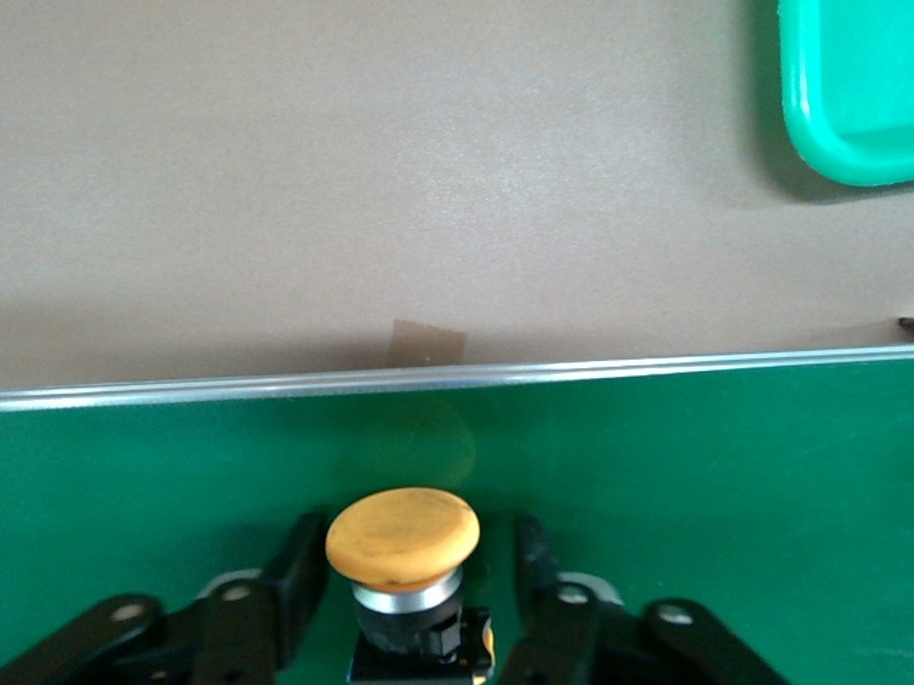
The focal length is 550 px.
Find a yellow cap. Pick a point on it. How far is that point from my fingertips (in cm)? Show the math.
Where the fingertips would meet: at (424, 545), depth ≈ 16.4 cm
Yellow cap: at (402, 538), depth ≈ 13.1 cm
Forward = object depth - fingertip depth = 13.1 - 16.4 = -3.3 cm
Right of the fingertips ≈ -0.3 cm
Down from the fingertips ≈ -1.4 cm
Distance = √(forward² + right² + down²) = √((-3.3)² + (-0.3)² + (-1.4)²) = 3.6 cm
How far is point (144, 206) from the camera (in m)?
0.218
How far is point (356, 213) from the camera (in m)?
0.217
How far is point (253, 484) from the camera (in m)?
0.156
